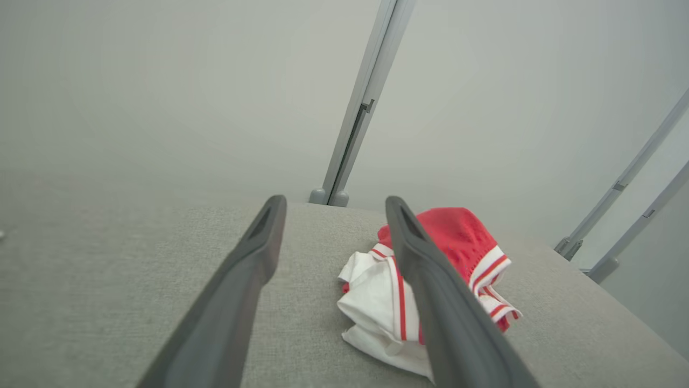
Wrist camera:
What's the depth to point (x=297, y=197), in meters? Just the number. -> 0.724
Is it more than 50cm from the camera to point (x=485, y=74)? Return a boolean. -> True
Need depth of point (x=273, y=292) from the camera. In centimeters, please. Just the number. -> 24.1
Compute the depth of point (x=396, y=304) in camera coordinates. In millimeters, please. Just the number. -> 195
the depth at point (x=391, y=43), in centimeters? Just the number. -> 57.3
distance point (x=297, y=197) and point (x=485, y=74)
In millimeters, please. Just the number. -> 574
